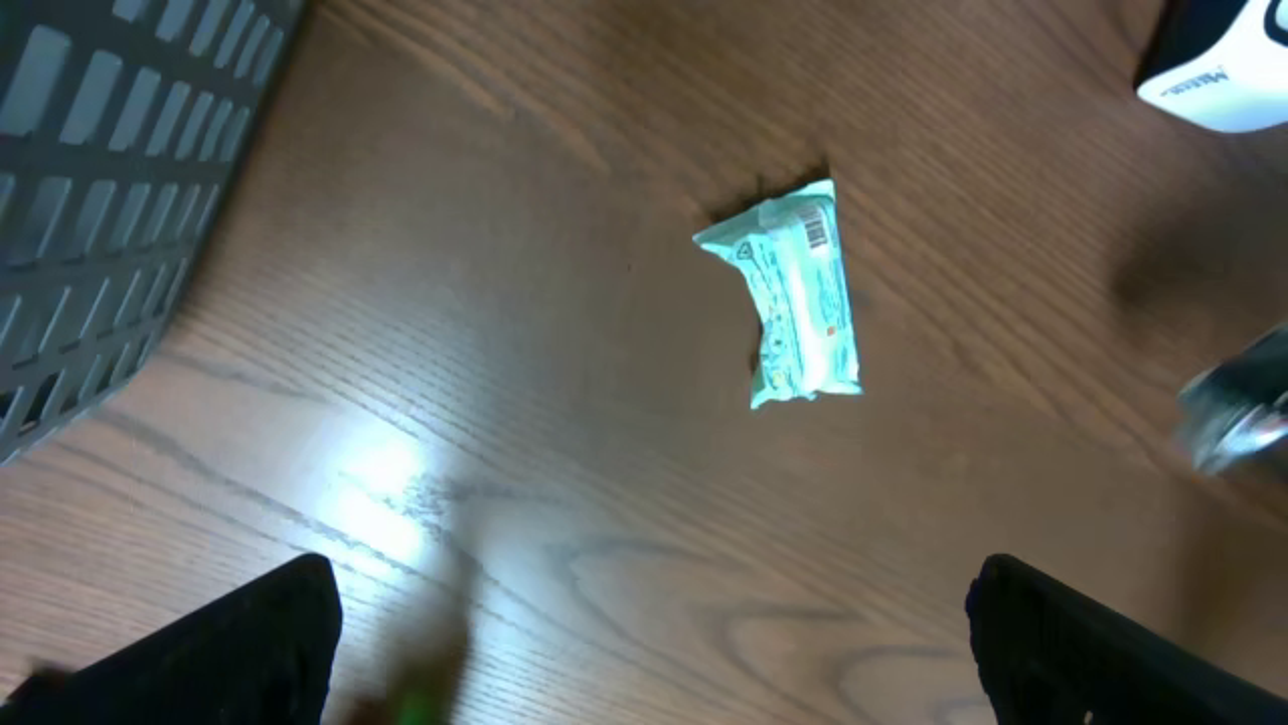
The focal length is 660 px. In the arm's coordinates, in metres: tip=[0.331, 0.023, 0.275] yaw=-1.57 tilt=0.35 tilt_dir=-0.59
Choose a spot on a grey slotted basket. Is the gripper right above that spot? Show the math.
Grey slotted basket: at (135, 77)
Going straight down, the gripper lands at: (547, 338)
Offset right in the image ≈ -0.126 m
Offset up in the image ≈ 0.099 m
Image right, in the arm's axes = (cos(yaw), sin(yaw)) = (cos(-1.57), sin(-1.57)) = (0.001, -1.000)
Image up, in the arm's axes = (-sin(yaw), cos(yaw)) = (1.000, 0.001)
Move = offset right × image right + offset up × image up = -0.126 × (0.001, -1.000) + 0.099 × (1.000, 0.001) = (0.099, 0.126) m
New position = tip + move = (0.331, 0.023) + (0.099, 0.126) = (0.430, 0.149) m
Length of the move = √(0.099² + 0.126²) = 0.160 m
Lined up (within 0.02 m)? 0.160 ≥ 0.02, so no
